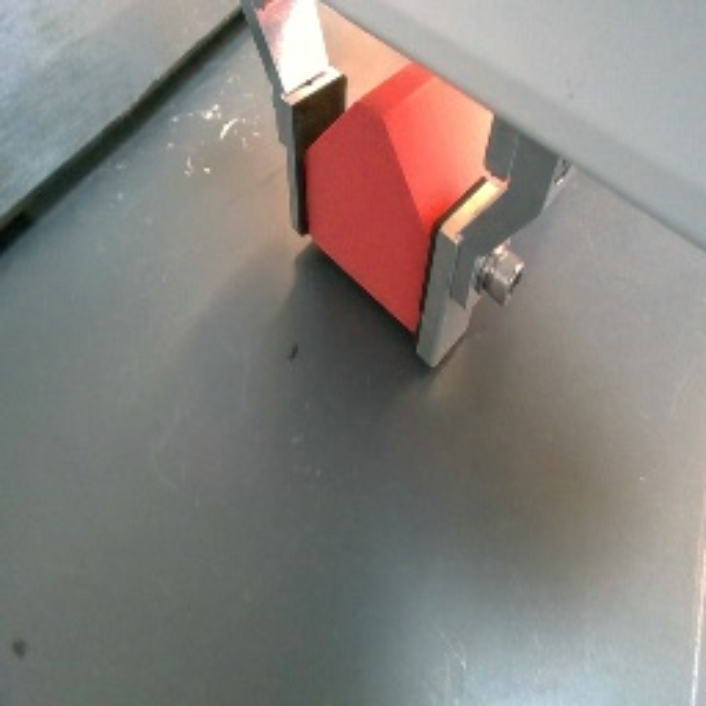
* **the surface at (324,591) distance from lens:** 4.3 in
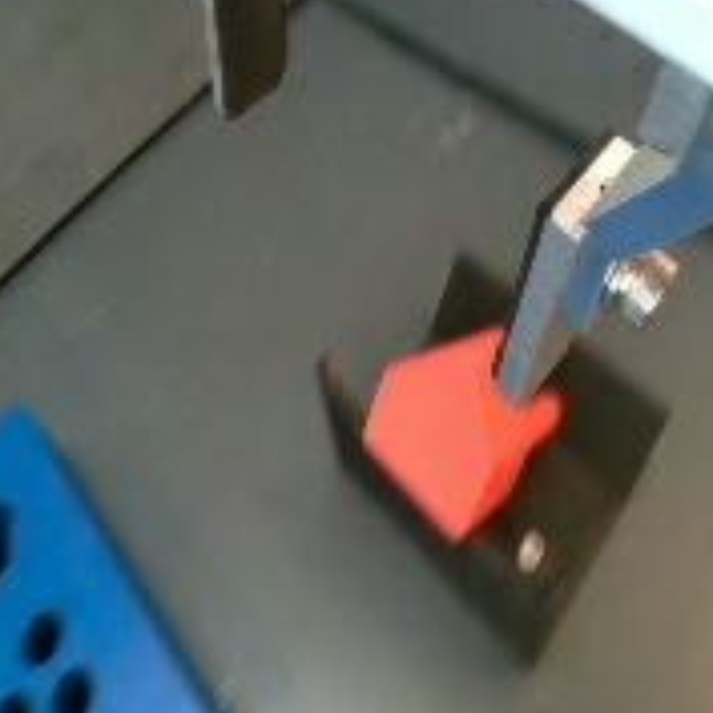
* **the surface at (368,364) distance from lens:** 14.3 in
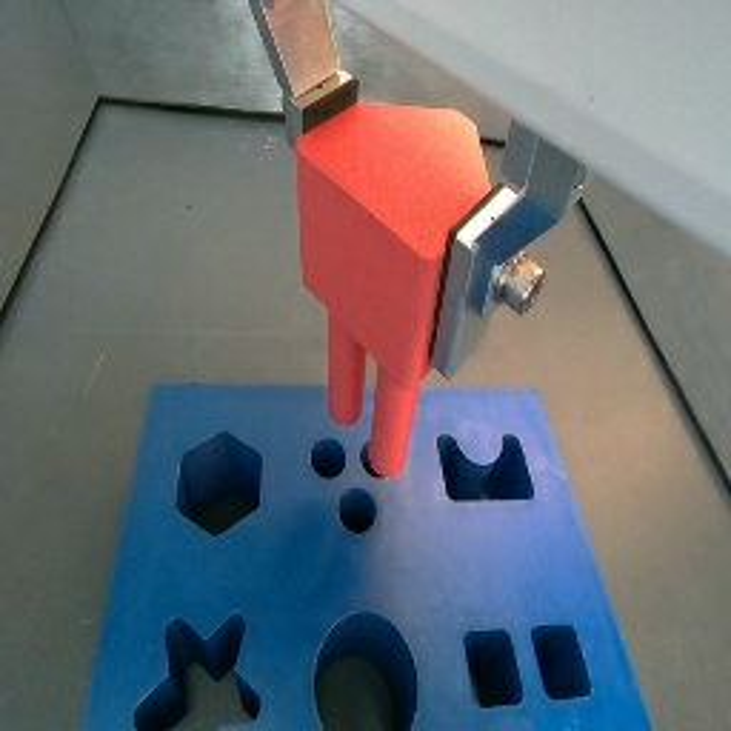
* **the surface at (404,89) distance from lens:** 20.4 in
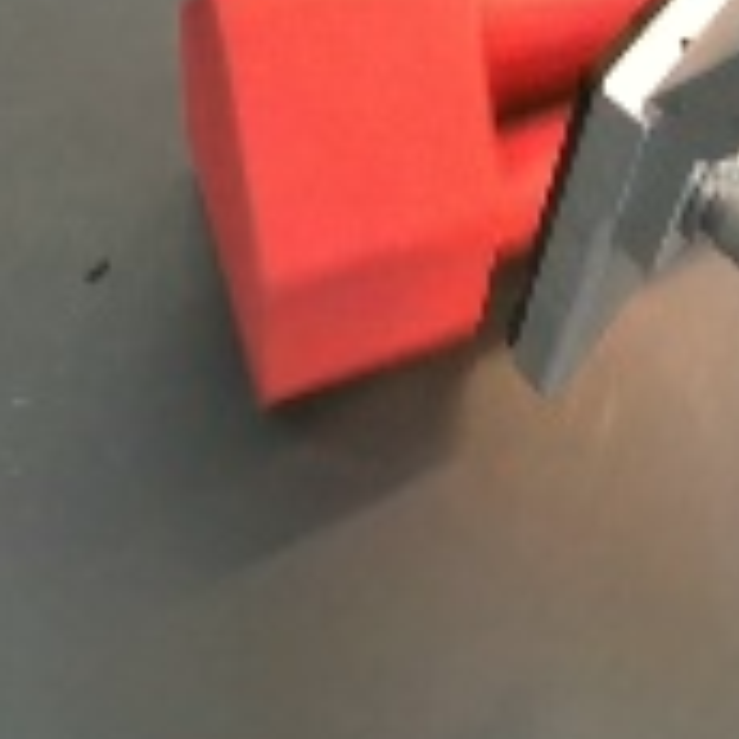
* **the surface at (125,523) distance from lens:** 6.7 in
